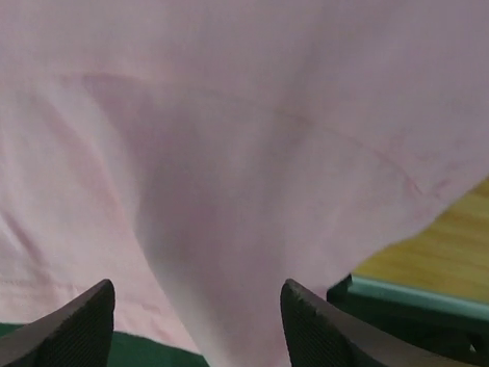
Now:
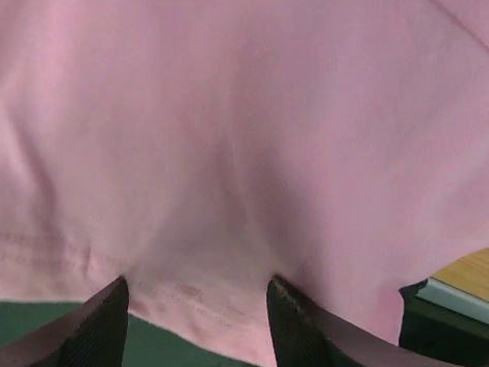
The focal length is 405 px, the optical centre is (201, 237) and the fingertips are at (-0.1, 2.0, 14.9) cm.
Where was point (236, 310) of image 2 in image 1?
[187, 317]
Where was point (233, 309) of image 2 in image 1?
[183, 317]
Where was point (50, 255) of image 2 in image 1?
[43, 290]
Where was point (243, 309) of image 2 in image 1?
[192, 316]
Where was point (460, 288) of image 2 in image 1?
[392, 282]
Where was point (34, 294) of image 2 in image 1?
[37, 317]
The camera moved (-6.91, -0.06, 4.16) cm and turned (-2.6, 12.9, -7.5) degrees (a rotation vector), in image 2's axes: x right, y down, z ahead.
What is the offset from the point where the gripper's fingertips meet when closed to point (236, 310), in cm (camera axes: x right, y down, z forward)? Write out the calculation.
Same point in image 1: (187, 317)
Lens distortion: small
Corrected for the turn = (187, 317) rotated by (2.6, -12.9, 7.5) degrees = (85, 292)
Disparity in x = 85 - 236 = -151 px
Pixels from centre = 85 - 201 = -116 px
Depth = (focal length * move right - pixels from centre * move ahead) / disparity = (405 * (-6.91) - (-116) * 4.16) / (-151) = (-2798.55 - (-482.56)) / (-151) = -2315.99 / (-151) = 15.3 cm
Right of the camera = (x - centre x) * depth / focal length = (236 - 201) * 15.3 / 405 = 1.3 cm
Down from the camera = (y - centre y) * depth / focal length = (310 - 237) * 15.3 / 405 = 2.8 cm
From the fingertips = (right, down, depth) - fingertips = (1.3, 2.8, 15.3) - (-0.1, 2.0, 14.9) = (1.4, 0.8, 0.4) cm
If I closed now, would that point be between the fingertips? yes
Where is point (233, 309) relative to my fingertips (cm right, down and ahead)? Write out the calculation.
Same point in image 1: (183, 317)
Lens distortion: small
Corrected for the turn = (183, 317) rotated by (2.6, -12.9, 7.5) degrees = (80, 292)
Disparity in x = 80 - 233 = -153 px
Pixels from centre = 80 - 201 = -121 px
Depth = (focal length * move right - pixels from centre * move ahead) / disparity = (405 * (-6.91) - (-121) * 4.16) / (-153) = (-2798.55 - (-503.36)) / (-153) = -2295.19 / (-153) = 15.0 cm
Right of the camera = (x - centre x) * depth / focal length = (233 - 201) * 15.0 / 405 = 1.2 cm
Down from the camera = (y - centre y) * depth / focal length = (309 - 237) * 15.0 / 405 = 2.7 cm
From the fingertips = (right, down, depth) - fingertips = (1.2, 2.7, 15.0) - (-0.1, 2.0, 14.9) = (1.3, 0.7, 0.1) cm
If I closed now, would that point be between the fingertips? yes
